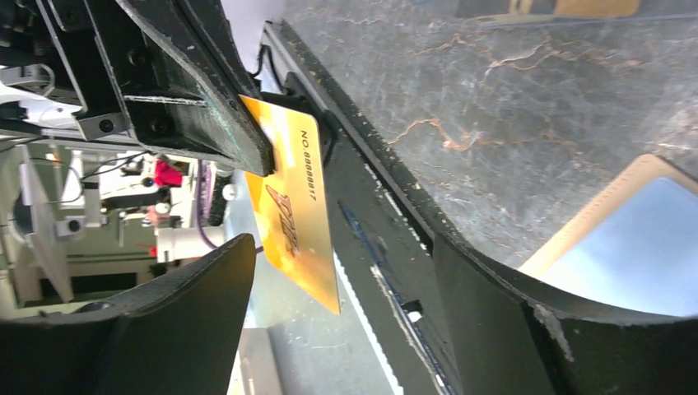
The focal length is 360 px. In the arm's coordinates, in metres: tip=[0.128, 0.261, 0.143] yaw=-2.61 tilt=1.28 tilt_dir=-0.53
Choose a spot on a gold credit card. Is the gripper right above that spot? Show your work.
Gold credit card: at (286, 193)
Where the gripper would land: (344, 239)
Error right in the image ≈ 0.004 m
Error up in the image ≈ 0.017 m
Image right, in the arm's axes = (cos(yaw), sin(yaw)) = (cos(-2.61), sin(-2.61)) = (-0.862, -0.507)
Image up, in the arm's axes = (-sin(yaw), cos(yaw)) = (0.507, -0.862)
Move = error right · image right + error up · image up = 0.004 · (-0.862, -0.507) + 0.017 · (0.507, -0.862) = (0.005, -0.017) m
Goal = tip + move = (0.128, 0.261) + (0.005, -0.017) = (0.133, 0.244) m
Length of the move = √(0.005² + (-0.017)²) = 0.018 m
Lined up (within 0.02 m)? 0.018 < 0.02, so yes
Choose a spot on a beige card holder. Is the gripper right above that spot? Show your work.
Beige card holder: at (648, 168)
Where the gripper would land: (344, 239)
Error right in the image ≈ 0.061 m
Error up in the image ≈ 0.033 m
Image right, in the arm's axes = (cos(yaw), sin(yaw)) = (cos(-2.61), sin(-2.61)) = (-0.862, -0.507)
Image up, in the arm's axes = (-sin(yaw), cos(yaw)) = (0.507, -0.862)
Move = error right · image right + error up · image up = 0.061 · (-0.862, -0.507) + 0.033 · (0.507, -0.862) = (-0.036, -0.059) m
Goal = tip + move = (0.128, 0.261) + (-0.036, -0.059) = (0.092, 0.202) m
Length of the move = √((-0.036)² + (-0.059)²) = 0.069 m
Lined up (within 0.02 m)? 0.069 ≥ 0.02, so no
